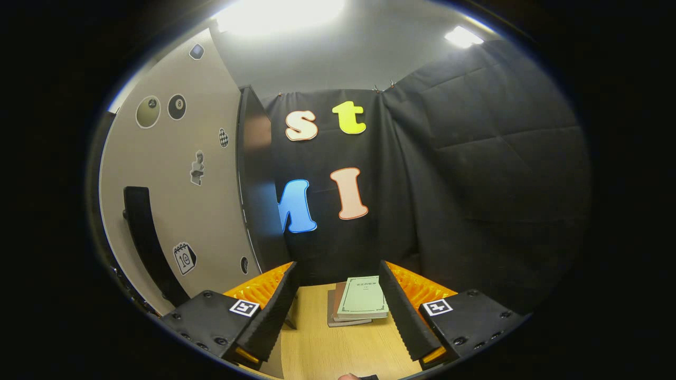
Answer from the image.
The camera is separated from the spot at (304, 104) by 92 cm.
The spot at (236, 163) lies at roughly 32 cm from the camera.
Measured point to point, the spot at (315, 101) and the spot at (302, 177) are 58 cm apart.
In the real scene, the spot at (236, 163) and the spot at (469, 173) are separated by 73 cm, point to point.
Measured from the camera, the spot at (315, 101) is 93 cm away.
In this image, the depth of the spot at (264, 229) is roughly 42 cm.
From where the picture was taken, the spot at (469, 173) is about 49 cm away.
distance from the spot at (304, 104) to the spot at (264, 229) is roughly 90 cm
